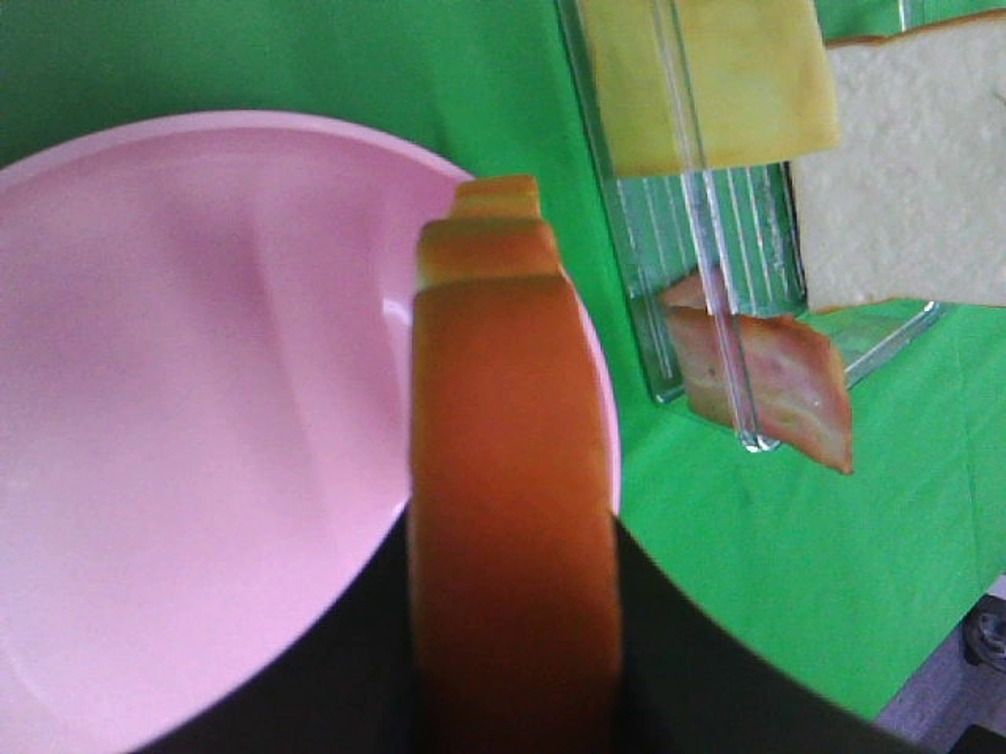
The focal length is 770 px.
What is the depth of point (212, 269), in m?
0.18
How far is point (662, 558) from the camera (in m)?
0.30
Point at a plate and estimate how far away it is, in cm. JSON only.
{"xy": [208, 281], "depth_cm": 18.0}
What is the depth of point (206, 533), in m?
0.19
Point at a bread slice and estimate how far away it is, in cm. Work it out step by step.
Location: (903, 204)
Edge pixels: (899, 35), (899, 297)
Apparent size = 297 − 35 = 262 px
True size ≈ 9.5 cm
Depth = focal length × true size ÷ apparent size = 770 × 9.5 ÷ 262 = 27.9 cm
